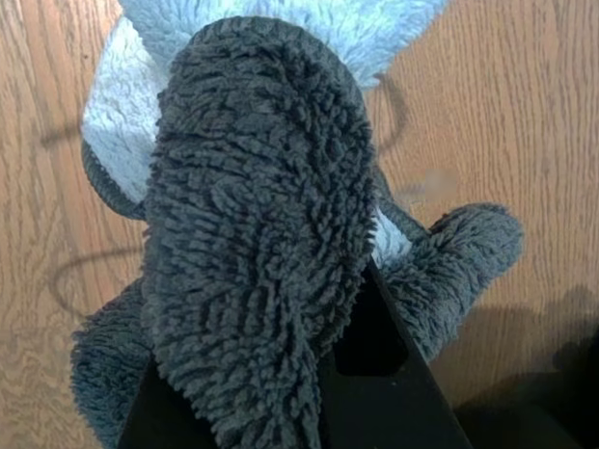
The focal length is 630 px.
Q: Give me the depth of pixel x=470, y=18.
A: 19.1 in
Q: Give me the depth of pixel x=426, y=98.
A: 20.0 in
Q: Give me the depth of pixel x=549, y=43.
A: 19.6 in
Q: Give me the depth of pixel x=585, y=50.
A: 19.8 in
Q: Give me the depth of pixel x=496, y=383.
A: 24.6 in
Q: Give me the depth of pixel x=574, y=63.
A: 19.9 in
